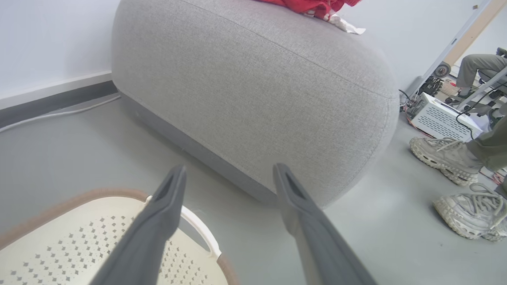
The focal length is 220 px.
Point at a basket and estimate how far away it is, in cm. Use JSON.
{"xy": [37, 260], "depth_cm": 23.9}
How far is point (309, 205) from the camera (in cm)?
8.0
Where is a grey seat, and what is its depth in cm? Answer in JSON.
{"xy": [260, 88], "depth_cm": 32.1}
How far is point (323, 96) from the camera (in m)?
0.297
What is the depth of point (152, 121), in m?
0.475
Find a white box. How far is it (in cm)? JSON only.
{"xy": [442, 118], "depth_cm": 111.1}
